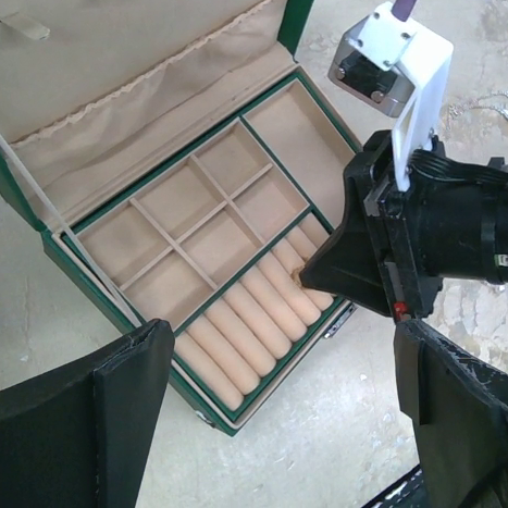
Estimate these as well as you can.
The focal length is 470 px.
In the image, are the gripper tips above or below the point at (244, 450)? above
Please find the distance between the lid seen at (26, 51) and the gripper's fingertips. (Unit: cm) about 15.9 centimetres
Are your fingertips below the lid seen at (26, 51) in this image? yes
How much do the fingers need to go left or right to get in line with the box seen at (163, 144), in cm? left by 9.1 centimetres
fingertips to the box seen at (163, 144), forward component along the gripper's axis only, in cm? about 17.9 centimetres
